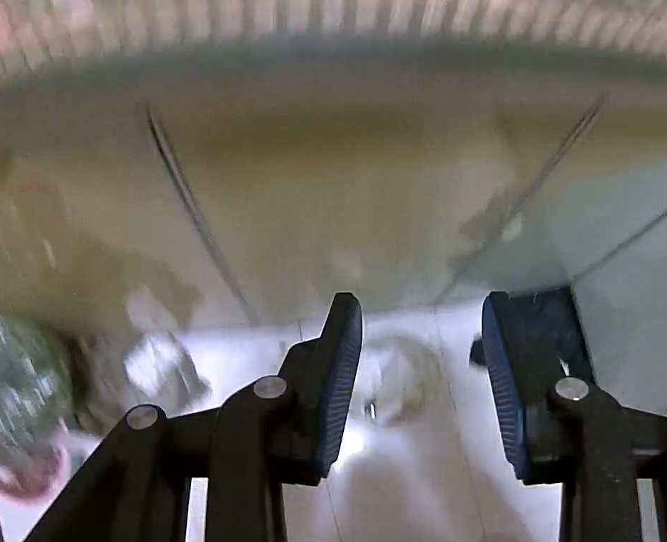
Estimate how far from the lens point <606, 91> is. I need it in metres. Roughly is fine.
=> 0.23 m
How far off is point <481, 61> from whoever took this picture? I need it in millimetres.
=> 203 mm
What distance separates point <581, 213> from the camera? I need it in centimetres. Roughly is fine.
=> 50 cm
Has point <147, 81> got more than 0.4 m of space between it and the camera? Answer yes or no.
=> No
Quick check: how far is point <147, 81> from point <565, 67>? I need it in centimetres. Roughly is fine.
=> 23 cm
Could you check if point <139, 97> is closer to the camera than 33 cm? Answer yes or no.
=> Yes
